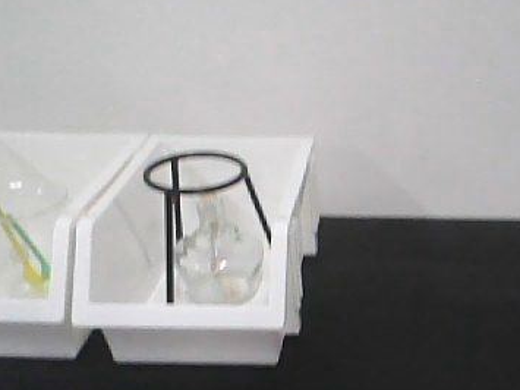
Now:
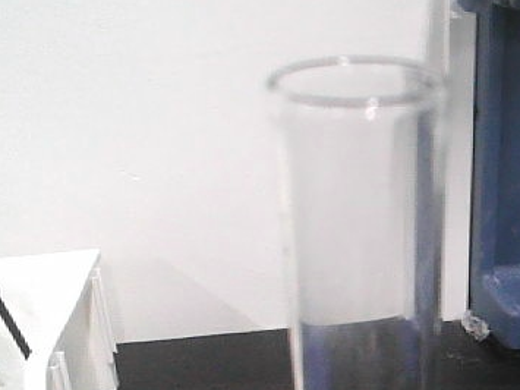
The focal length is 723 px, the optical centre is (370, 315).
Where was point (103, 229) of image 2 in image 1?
[315, 118]
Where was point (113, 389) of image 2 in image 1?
[314, 253]
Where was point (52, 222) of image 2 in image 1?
[275, 108]
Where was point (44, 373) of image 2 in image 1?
[286, 235]
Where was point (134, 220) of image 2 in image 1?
[340, 112]
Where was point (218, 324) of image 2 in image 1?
[399, 210]
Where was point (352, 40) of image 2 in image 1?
out of view
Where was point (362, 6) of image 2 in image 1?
out of view
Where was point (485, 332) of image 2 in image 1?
out of view
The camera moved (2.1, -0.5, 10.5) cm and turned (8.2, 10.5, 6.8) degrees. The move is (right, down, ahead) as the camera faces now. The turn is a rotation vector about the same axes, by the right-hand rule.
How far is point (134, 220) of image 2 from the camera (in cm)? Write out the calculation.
In image 1: (340, 112)
Lens distortion: small
With the camera's turn undone = (340, 112) rotated by (-8.2, -10.5, -6.8) degrees = (190, 229)
Parallax in x = 190 - 134 = 56 px
Pixels from centre = 190 - 370 = -180 px
Depth = (focal length × move right - pixels from centre × move ahead) / parallax = (723 × 2.1 - (-180) × 10.5) / 56 = (1518.3 - (-1890)) / 56 = 3408.3 / 56 = 60.9 cm
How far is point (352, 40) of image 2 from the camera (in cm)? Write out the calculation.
In image 1: out of view, so can't triangulate
Depth ≈ 58.7 cm
